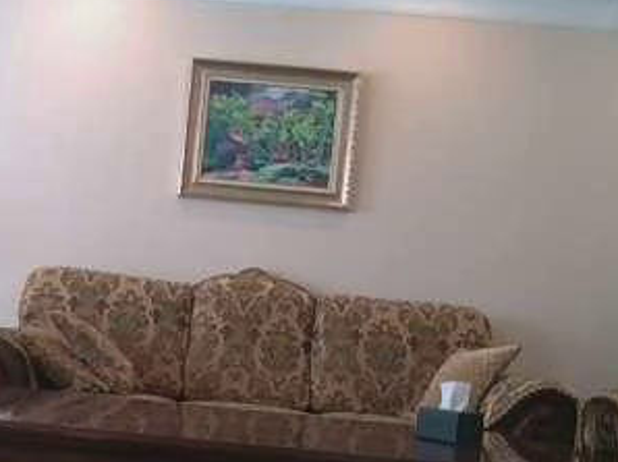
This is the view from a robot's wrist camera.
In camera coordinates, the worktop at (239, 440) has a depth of 66.7in.
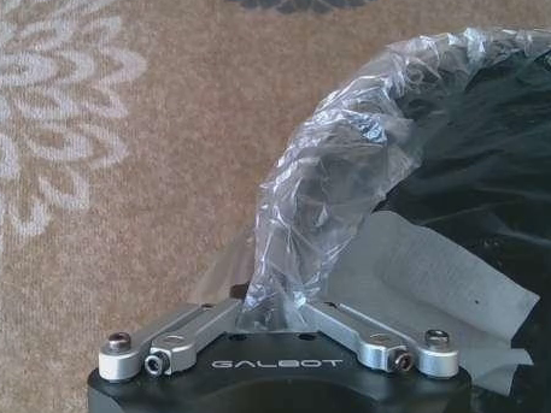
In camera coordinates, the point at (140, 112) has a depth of 17.8in.
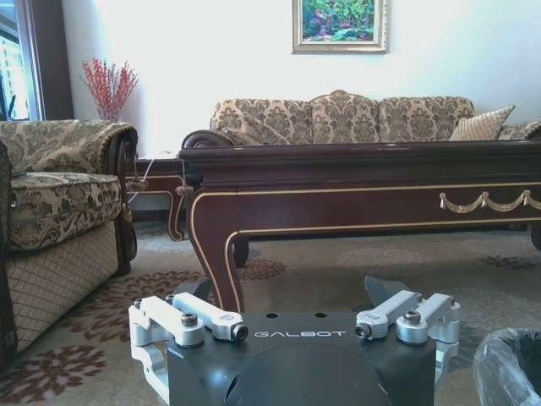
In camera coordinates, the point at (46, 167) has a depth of 47.2in.
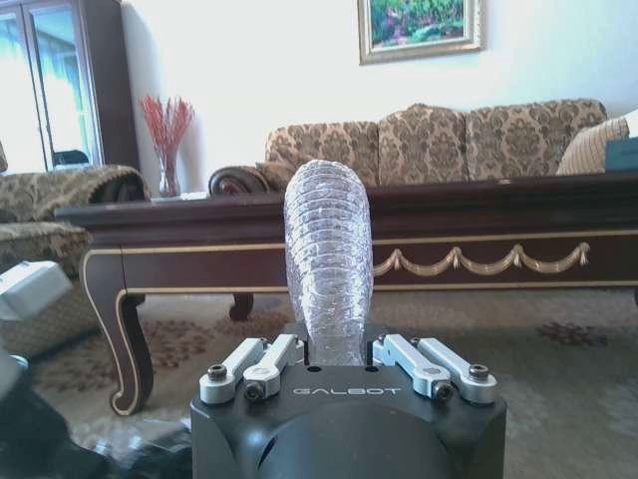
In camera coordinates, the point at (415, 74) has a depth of 102.5in.
